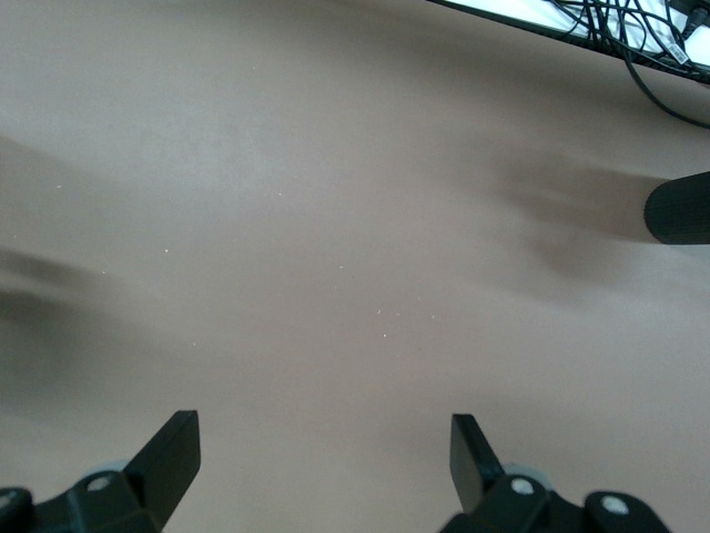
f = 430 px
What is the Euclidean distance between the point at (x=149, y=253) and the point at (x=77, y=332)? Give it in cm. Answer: 16.6 centimeters
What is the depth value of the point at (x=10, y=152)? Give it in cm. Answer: 64.4 centimeters
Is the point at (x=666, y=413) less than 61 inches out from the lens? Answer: yes
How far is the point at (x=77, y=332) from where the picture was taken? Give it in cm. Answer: 65.1 centimeters
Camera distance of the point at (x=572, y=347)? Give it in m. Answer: 0.639 meters
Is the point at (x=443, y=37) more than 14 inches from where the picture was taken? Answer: yes
